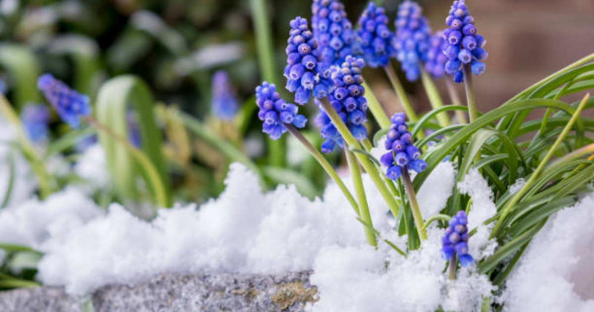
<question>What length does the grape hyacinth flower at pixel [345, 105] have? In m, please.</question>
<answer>0.039</answer>
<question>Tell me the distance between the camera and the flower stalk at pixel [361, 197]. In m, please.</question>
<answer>0.359</answer>
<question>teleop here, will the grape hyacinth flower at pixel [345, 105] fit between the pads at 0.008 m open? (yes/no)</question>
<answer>no</answer>
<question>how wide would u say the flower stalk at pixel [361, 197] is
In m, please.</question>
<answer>0.004</answer>
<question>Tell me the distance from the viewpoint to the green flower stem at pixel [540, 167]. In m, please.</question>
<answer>0.310</answer>
